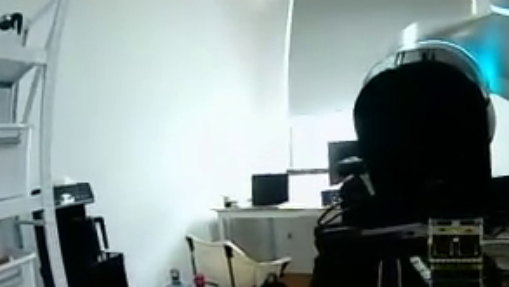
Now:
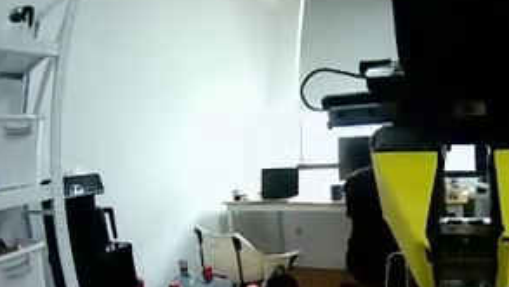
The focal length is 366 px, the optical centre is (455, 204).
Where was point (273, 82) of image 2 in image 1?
[261, 87]
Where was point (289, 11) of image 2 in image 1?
[277, 15]
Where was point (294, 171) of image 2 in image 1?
[284, 176]
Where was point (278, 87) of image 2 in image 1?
[267, 93]
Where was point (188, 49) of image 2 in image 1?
[177, 55]
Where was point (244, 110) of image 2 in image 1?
[233, 116]
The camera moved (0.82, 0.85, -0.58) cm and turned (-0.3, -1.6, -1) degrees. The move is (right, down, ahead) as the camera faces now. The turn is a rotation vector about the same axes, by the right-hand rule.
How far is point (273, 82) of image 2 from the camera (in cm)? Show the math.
Match in image 1: (261, 87)
Lens distortion: too large to triangulate
Depth by eye ≈ 286.7 cm
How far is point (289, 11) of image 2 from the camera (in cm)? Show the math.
Match in image 1: (277, 15)
Lens distortion: too large to triangulate
Depth by eye ≈ 277.1 cm
